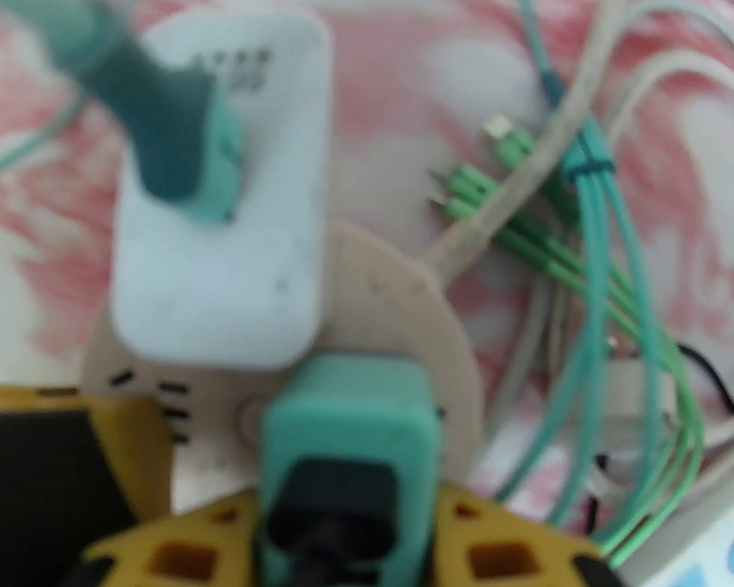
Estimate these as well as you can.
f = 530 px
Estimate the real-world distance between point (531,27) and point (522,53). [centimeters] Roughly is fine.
1 cm.
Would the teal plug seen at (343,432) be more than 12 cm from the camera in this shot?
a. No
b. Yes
a.
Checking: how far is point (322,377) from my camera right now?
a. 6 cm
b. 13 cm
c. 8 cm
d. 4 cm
c.
